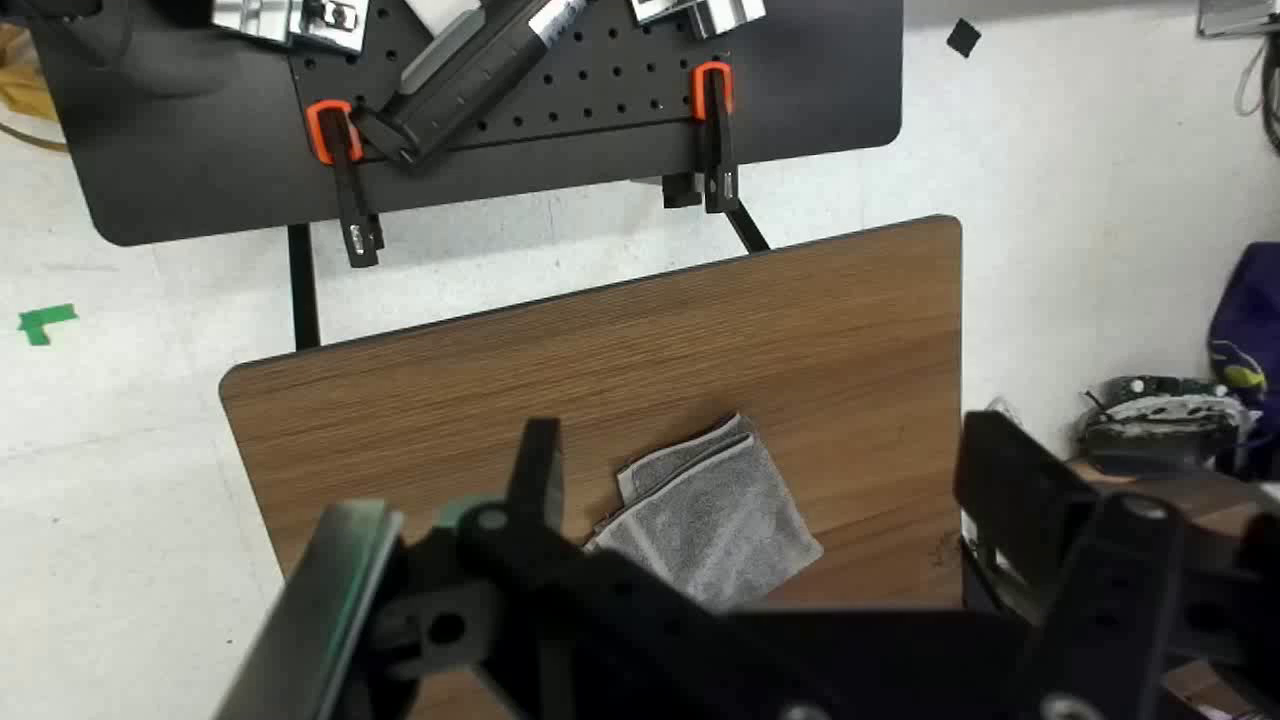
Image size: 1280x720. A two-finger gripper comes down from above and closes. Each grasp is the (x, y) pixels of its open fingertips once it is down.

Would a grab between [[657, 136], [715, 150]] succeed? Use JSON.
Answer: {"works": false, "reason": "finger_hits_object"}

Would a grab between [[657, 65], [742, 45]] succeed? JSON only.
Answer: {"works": false, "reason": "slips"}

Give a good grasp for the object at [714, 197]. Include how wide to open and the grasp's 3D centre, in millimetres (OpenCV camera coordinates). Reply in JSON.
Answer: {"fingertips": [[678, 131], [745, 161]], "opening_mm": 62, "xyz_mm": [56, -171, 579]}

